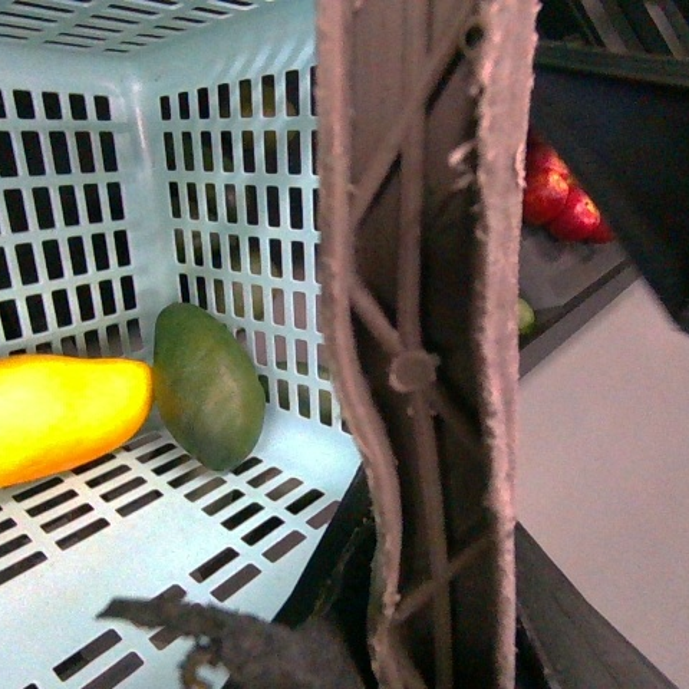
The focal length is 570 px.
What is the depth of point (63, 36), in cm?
25.8
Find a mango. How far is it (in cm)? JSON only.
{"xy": [25, 419], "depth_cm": 26.4}
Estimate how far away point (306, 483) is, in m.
0.300
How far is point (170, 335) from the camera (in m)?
0.321
